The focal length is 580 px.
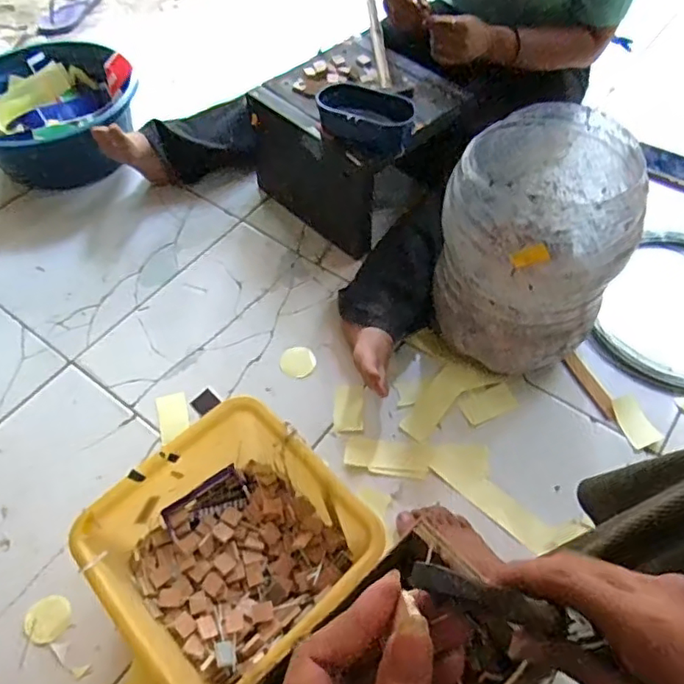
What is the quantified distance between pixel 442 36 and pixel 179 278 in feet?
1.922

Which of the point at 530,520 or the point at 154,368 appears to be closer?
the point at 530,520

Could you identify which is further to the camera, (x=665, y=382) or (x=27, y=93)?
(x=27, y=93)

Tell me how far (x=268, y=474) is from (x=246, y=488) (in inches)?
1.57

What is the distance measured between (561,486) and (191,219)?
76.3 cm

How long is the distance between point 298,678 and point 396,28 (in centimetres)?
97.1

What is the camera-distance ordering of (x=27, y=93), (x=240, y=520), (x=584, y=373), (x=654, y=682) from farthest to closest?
(x=27, y=93) > (x=584, y=373) > (x=240, y=520) > (x=654, y=682)

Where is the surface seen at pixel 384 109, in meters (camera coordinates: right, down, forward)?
(0.063, -0.345, 0.863)

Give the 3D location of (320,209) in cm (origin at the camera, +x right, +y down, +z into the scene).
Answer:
(-3.8, -23.2, 101.2)

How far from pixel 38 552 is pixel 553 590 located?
701 millimetres

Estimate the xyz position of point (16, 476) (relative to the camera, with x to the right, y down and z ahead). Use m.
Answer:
(-0.448, 0.186, 0.798)

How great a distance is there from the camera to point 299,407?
0.880m

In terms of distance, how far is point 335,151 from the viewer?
89.6cm

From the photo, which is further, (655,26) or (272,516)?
(655,26)

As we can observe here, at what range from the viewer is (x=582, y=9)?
3.093 feet

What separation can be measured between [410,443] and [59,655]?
0.505 metres

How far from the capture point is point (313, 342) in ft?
3.025

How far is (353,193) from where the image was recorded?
36.76 inches

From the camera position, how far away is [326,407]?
880 mm

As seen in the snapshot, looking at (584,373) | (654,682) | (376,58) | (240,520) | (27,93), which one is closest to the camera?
(654,682)

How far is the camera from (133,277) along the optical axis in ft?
3.269

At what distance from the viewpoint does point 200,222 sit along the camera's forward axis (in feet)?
3.478

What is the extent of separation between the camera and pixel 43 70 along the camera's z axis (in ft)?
3.801
